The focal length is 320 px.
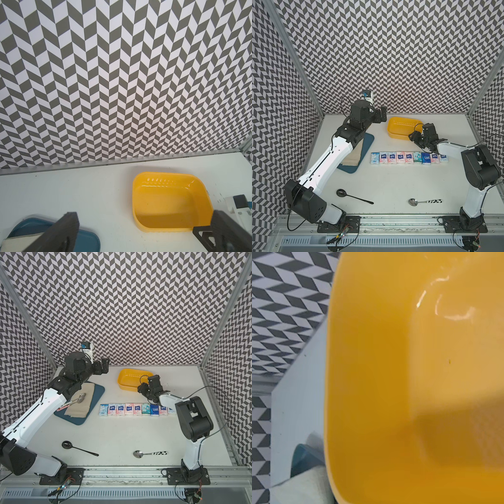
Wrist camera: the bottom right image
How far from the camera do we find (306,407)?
538 millimetres

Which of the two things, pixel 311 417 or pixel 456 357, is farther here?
pixel 311 417

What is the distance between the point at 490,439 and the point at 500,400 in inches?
0.92

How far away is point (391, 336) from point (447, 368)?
2.17 inches

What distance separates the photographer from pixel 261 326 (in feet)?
1.877

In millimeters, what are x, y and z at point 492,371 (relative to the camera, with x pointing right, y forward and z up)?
(69, 187, 4)

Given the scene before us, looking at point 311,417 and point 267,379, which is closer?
point 311,417

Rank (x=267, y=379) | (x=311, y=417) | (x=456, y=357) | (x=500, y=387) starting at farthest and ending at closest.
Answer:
(x=267, y=379), (x=311, y=417), (x=456, y=357), (x=500, y=387)

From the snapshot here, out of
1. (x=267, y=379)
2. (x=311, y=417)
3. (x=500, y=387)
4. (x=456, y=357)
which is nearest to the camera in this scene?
(x=500, y=387)

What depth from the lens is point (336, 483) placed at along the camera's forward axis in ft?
0.691

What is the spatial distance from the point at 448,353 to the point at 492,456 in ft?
0.253

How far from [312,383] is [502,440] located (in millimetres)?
382

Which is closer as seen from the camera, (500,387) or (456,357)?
(500,387)

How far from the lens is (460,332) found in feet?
0.709

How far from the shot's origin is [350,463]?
22.6 cm

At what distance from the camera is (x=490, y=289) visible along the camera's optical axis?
19.3cm

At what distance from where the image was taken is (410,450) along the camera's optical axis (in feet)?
0.813

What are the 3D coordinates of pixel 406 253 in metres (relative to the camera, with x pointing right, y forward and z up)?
(0.021, 0.228, 0.080)

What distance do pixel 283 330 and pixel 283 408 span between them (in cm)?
15.0

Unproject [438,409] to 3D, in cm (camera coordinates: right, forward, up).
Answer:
(4.4, 23.2, -2.1)

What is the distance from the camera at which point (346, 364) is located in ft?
0.797

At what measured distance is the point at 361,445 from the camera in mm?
236

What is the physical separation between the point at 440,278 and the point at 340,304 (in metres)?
0.072
